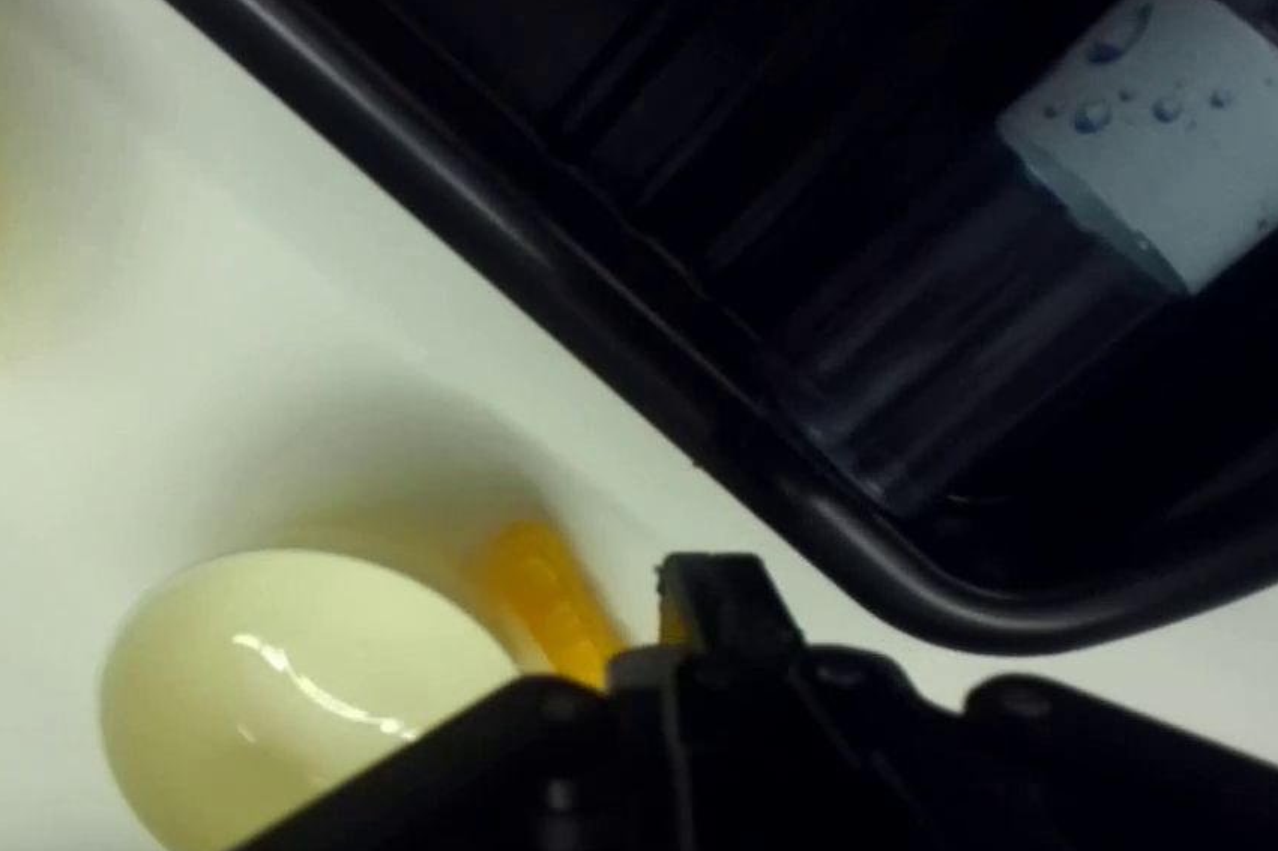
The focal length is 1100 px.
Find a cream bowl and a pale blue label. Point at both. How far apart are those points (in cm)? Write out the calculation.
Cream bowl: pixel (292, 677), depth ≈ 22.9 cm
Pale blue label: pixel (1184, 132), depth ≈ 13.2 cm
Offset across the image ≈ 15.0 cm
Depth offset = 22.9 - 13.2 = 9.7 cm
Distance = √(offset across the image² + depth offset²) = √(15.0² + 9.7²) = 17.9 cm
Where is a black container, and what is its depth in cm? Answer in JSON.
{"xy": [829, 532], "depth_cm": 16.8}
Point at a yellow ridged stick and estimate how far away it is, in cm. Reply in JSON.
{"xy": [541, 590], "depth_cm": 20.8}
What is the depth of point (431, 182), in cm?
15.4
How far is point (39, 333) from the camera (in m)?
0.21
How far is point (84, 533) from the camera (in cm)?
22.4
